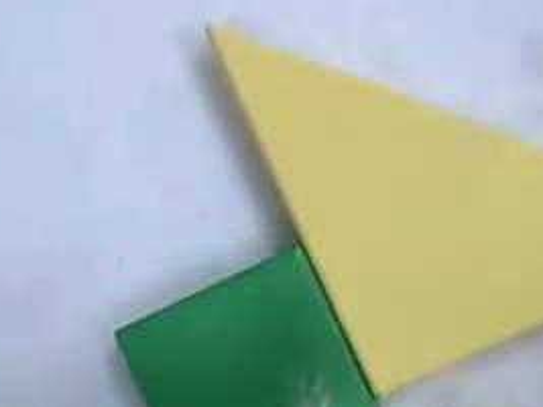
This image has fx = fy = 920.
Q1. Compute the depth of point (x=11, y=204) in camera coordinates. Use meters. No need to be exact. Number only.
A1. 0.17

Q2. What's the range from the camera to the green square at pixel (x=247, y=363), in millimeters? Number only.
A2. 157

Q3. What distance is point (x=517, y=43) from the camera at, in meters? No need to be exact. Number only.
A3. 0.16

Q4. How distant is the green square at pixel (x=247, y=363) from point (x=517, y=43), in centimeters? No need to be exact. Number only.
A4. 7

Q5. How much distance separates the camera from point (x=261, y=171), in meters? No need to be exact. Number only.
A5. 0.17

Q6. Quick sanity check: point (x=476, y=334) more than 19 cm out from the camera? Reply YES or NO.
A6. NO

